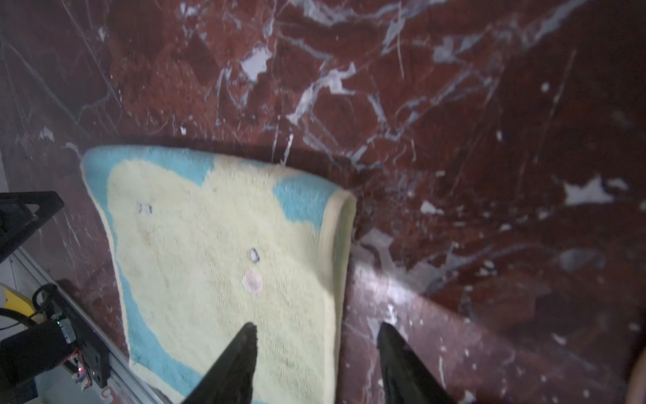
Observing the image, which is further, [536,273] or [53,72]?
[53,72]

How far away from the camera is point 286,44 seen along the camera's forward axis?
4.76 inches

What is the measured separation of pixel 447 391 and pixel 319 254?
0.092 metres

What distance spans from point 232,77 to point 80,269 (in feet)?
1.203

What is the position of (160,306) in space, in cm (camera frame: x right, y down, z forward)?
(-14.5, 9.1, 21.5)

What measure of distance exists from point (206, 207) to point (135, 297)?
0.509 ft

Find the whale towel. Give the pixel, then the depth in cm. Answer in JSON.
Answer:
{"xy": [216, 262], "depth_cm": 16.9}

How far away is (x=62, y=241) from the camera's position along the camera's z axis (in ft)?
1.085

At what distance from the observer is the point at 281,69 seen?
0.410 ft

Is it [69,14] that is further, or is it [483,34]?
[69,14]

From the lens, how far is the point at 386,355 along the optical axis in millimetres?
85

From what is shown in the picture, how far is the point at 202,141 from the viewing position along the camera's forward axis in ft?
0.537

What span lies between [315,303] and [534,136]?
12.1 cm

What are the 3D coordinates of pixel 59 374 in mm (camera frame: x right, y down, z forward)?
(-537, 338, 477)

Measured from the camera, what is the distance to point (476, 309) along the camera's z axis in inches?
4.00

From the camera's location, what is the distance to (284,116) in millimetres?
129

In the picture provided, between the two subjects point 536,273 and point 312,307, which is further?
point 312,307

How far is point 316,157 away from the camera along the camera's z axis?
0.409 feet
